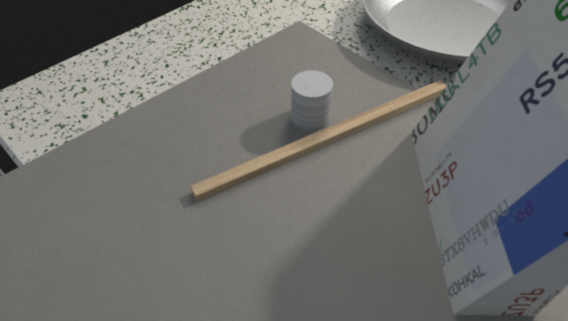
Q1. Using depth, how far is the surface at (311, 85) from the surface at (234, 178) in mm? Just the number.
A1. 78

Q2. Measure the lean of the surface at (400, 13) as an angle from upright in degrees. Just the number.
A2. 90

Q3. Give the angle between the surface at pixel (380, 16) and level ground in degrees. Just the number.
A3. 32

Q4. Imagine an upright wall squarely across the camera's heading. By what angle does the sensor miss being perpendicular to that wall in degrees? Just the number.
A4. 41

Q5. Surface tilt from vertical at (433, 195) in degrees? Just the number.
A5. 18

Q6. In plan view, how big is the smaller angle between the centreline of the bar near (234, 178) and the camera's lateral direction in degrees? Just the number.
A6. 30

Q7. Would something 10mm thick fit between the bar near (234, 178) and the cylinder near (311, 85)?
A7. No.

